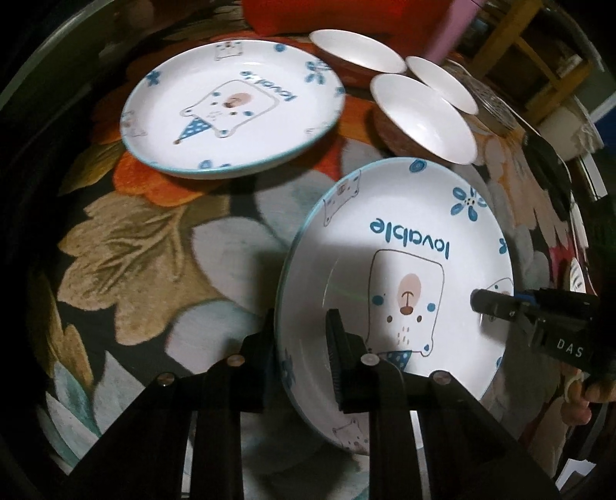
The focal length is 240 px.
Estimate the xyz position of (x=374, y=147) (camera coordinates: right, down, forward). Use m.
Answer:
(0.063, -0.103, 0.200)

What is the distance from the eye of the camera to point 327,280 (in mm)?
134

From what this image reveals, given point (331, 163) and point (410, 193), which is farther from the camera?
point (331, 163)

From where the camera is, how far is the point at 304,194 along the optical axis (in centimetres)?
17.3

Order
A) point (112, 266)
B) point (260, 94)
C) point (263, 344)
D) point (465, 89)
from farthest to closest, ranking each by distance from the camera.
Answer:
point (465, 89) → point (260, 94) → point (112, 266) → point (263, 344)

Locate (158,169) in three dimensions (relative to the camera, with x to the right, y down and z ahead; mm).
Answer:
(-91, -54, 118)

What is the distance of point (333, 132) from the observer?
194mm

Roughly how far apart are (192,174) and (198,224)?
0.040 m

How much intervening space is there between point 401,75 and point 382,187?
0.488 ft

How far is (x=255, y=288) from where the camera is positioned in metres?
0.149

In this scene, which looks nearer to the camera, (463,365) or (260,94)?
(463,365)

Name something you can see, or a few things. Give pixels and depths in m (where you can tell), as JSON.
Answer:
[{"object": "floral tablecloth", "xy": [146, 239], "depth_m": 0.141}, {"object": "glass dish", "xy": [489, 100]}]

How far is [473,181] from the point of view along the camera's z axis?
22.5 cm

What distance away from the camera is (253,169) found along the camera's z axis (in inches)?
5.30

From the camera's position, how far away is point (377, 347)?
13.8cm

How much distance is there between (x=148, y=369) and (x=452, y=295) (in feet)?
0.735

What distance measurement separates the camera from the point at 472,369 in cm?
13.9

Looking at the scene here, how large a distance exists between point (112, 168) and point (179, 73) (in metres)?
0.113
